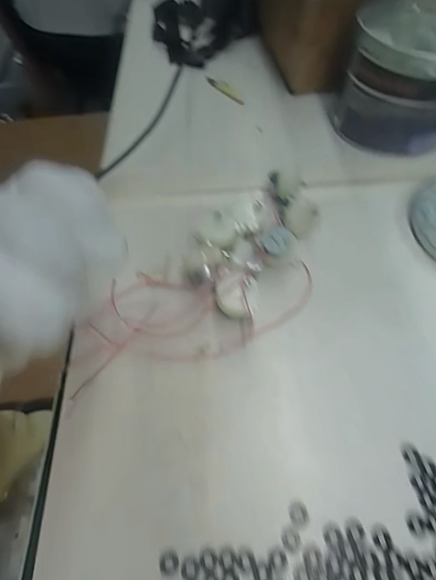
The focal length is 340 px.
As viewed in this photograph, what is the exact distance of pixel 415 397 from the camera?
239 mm

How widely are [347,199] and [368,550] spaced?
27.2 cm

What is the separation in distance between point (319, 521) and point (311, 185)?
0.272 metres

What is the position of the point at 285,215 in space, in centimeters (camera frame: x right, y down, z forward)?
(5.9, -6.6, 29.4)

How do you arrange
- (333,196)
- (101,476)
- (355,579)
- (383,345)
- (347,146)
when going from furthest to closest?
(347,146) > (333,196) > (383,345) > (101,476) > (355,579)

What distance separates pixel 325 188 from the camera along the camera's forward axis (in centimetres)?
33.6

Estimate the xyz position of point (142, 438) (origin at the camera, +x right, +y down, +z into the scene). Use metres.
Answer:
(-0.050, 0.097, 0.233)

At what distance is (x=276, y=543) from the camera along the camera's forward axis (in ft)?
0.664

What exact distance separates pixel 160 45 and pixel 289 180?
1.103 feet

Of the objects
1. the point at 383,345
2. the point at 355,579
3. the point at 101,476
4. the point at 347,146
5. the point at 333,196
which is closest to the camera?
the point at 355,579

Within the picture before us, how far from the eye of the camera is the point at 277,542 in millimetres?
203

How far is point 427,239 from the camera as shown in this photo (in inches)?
11.87

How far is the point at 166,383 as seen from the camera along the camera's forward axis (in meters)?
0.247

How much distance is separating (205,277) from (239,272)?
0.026 meters

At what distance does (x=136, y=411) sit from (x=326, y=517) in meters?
0.134

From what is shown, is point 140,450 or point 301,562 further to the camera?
point 140,450

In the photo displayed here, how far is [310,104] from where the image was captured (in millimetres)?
401

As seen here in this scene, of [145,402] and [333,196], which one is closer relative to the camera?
[145,402]

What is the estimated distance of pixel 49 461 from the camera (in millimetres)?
231

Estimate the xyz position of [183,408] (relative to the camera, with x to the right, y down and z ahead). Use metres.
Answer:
(-0.024, 0.080, 0.241)

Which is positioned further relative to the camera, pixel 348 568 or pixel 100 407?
pixel 100 407

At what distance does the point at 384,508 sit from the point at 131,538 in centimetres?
15.1

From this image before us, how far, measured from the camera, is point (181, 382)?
24.7cm
